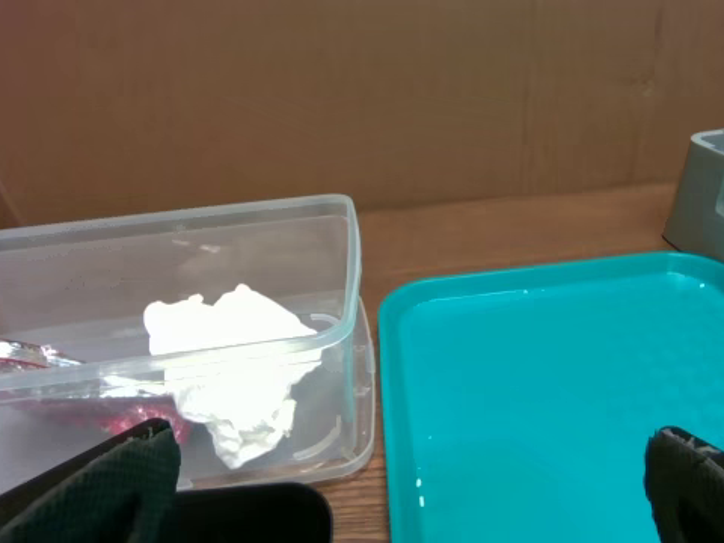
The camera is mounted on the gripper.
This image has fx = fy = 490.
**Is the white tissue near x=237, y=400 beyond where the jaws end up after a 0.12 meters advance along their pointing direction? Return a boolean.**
true

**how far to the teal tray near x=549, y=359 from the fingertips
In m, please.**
0.281 meters

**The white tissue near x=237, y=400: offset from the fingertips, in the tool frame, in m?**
0.102 meters left; 0.117 meters down; 0.149 meters forward

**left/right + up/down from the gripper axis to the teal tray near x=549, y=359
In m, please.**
0.098 meters right; 0.141 meters down

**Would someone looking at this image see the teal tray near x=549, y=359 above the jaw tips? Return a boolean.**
true

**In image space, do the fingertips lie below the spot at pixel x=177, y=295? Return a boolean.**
true

